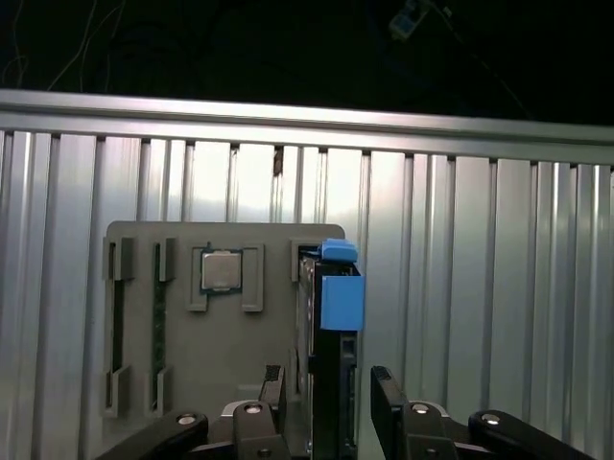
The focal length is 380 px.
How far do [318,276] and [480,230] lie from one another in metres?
0.229

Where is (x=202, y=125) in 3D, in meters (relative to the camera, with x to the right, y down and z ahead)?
(-0.094, -0.100, 0.342)

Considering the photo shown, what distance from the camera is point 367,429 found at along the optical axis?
1.119 feet

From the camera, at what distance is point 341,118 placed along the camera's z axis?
0.346 m

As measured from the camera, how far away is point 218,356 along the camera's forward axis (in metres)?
0.329

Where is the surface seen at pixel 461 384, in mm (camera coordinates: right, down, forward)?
(142, 138, 346)

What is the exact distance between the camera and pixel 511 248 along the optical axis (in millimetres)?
352

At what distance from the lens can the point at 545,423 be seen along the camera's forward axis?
13.69 inches

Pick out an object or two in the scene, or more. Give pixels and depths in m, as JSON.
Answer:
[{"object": "grey holder tray", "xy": [220, 354], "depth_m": 0.329}, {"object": "disk", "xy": [331, 298], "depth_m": 0.181}, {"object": "processor chip", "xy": [222, 269], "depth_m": 0.322}]

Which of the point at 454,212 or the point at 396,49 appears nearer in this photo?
the point at 454,212

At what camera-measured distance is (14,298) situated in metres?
0.329

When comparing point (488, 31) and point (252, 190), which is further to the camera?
point (488, 31)

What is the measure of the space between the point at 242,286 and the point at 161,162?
13.3 centimetres

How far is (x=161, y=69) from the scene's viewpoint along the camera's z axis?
1.152 metres

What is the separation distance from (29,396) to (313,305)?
30.2 cm

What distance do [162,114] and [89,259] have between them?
0.476ft

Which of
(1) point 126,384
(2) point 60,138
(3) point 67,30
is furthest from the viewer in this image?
(3) point 67,30

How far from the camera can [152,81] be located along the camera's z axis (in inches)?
45.31
